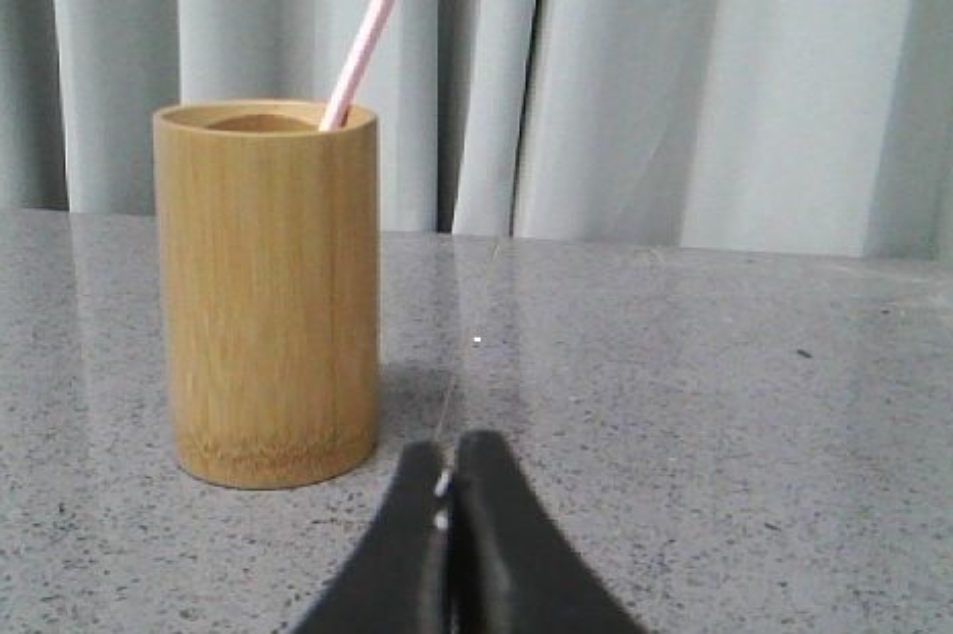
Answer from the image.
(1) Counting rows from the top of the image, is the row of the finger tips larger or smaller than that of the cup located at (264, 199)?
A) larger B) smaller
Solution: A
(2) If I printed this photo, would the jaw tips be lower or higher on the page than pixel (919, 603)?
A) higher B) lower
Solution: A
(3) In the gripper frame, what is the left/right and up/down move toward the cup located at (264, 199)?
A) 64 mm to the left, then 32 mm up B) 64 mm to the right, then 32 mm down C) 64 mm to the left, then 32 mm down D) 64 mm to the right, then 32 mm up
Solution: C
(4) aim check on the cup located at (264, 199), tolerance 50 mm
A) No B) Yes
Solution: A
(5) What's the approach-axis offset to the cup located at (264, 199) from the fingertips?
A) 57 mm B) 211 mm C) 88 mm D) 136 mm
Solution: B
